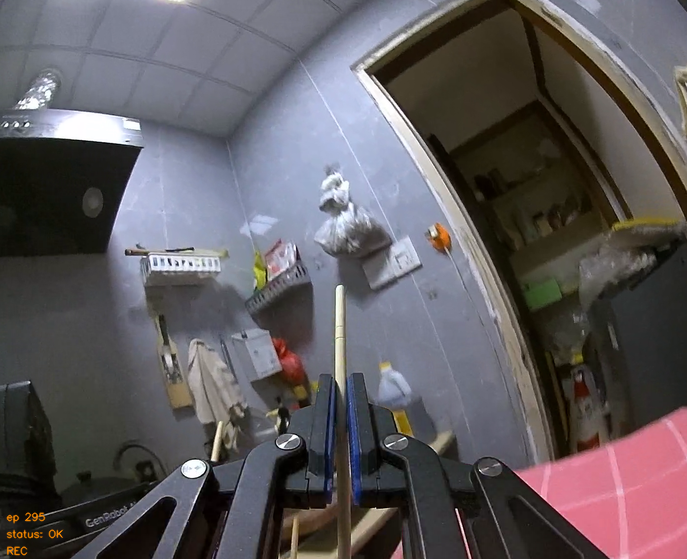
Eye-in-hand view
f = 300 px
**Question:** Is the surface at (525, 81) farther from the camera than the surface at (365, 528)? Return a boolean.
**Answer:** true

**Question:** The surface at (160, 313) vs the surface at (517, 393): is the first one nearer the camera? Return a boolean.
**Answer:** false

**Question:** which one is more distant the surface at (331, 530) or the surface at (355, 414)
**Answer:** the surface at (331, 530)

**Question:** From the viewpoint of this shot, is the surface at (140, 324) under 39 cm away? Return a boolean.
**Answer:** false

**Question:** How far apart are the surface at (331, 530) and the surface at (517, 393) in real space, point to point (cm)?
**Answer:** 54.7 cm

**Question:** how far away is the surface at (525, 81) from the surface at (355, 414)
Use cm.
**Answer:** 227.3 cm

